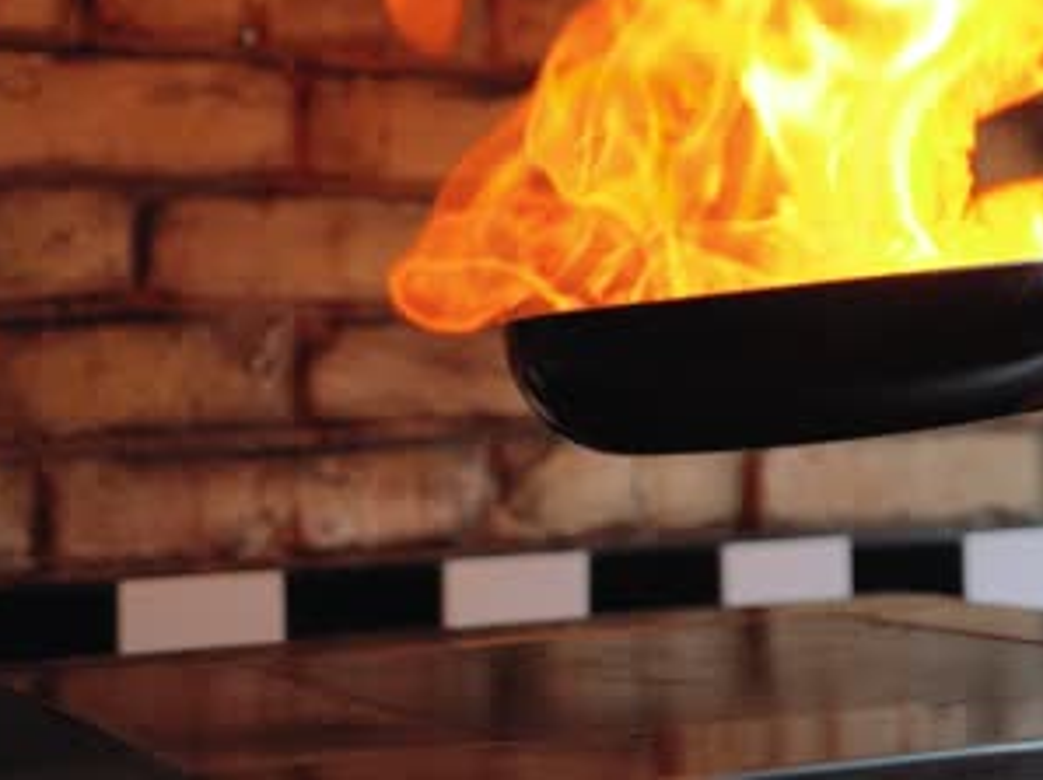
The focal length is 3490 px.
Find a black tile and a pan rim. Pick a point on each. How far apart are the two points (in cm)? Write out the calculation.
Black tile: pixel (362, 599), depth ~ 231.6 cm
Pan rim: pixel (827, 285), depth ~ 148.6 cm
Gap in the image plane ~ 35.9 cm
Depth gap = 231.6 - 148.6 = 83.0 cm
Distance = sqrt(gap in the image plane**2 + depth gap**2) = sqrt(35.9**2 + 83.0**2) = 90.4 cm
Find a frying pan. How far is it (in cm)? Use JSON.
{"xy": [876, 341], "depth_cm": 148.2}
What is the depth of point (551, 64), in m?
2.387
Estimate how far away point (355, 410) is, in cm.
231.9
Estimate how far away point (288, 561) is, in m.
2.299
